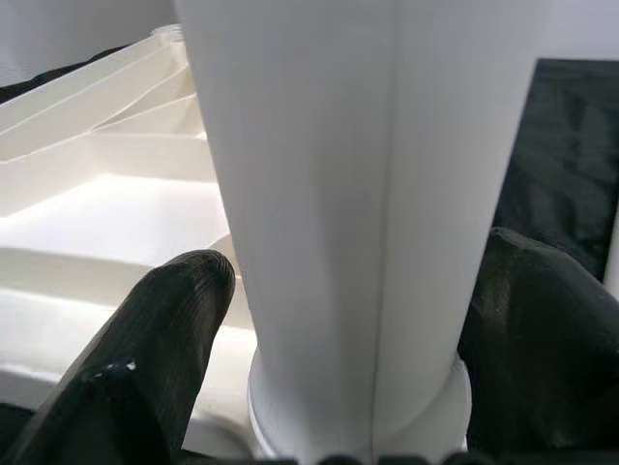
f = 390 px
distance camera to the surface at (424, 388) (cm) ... 7.5
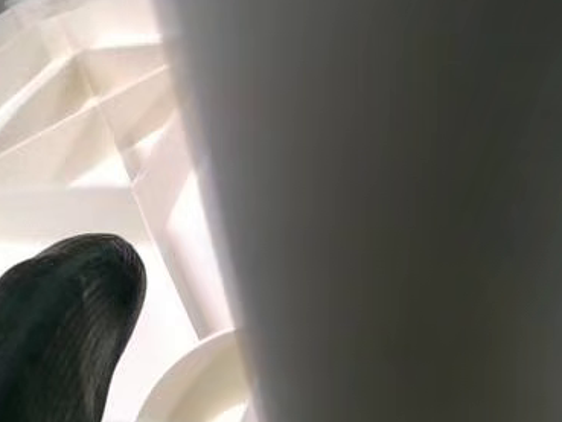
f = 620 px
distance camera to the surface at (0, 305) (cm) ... 7.1
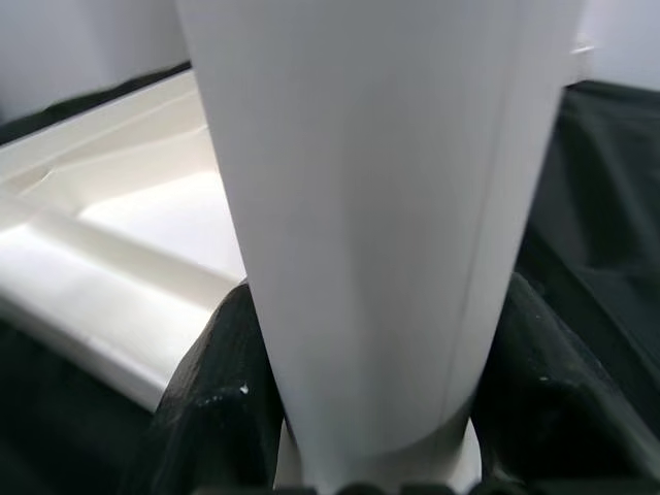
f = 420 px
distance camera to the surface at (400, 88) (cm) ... 4.9
